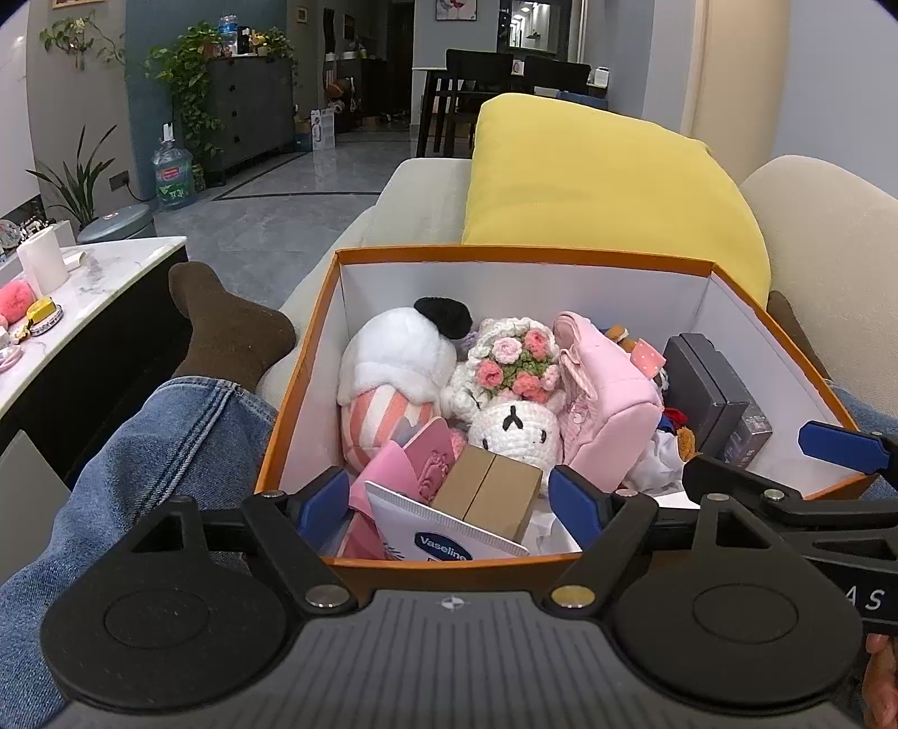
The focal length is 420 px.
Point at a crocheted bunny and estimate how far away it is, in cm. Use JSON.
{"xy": [512, 429], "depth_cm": 23.3}
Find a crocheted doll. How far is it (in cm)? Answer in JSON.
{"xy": [512, 358], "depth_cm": 24.5}
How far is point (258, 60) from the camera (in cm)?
223.1
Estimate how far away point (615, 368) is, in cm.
21.6
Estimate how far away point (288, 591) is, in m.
0.062
